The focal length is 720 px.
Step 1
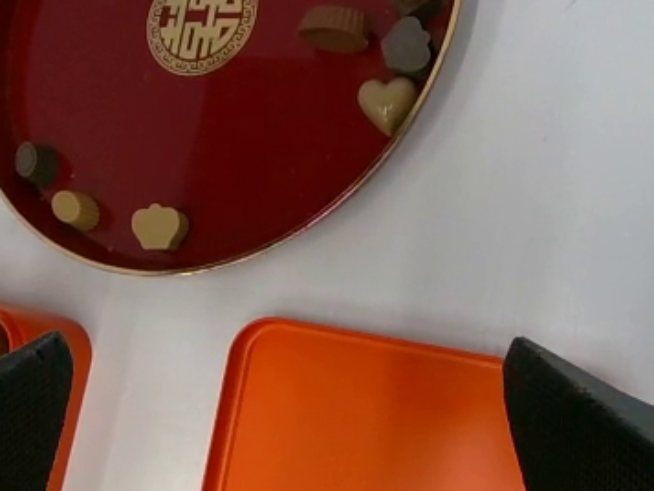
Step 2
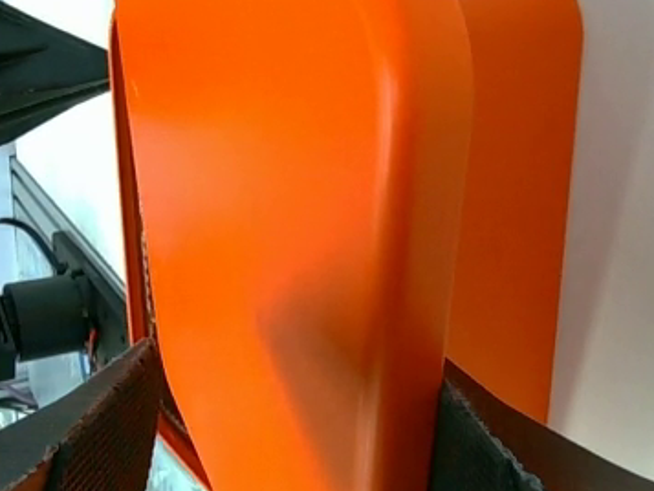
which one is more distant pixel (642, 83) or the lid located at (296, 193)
pixel (642, 83)
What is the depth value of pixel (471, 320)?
0.159 m
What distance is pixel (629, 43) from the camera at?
0.167 m
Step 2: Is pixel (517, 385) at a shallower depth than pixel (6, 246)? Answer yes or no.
yes
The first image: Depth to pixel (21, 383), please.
0.120 m
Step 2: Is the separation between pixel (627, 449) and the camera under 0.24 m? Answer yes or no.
yes
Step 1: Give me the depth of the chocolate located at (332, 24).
0.350 m
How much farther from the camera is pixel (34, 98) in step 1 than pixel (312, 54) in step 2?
0.325 m
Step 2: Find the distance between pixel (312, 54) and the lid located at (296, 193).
0.025 m
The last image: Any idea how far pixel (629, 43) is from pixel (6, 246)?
0.800 m
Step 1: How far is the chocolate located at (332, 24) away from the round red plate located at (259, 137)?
0.069 m
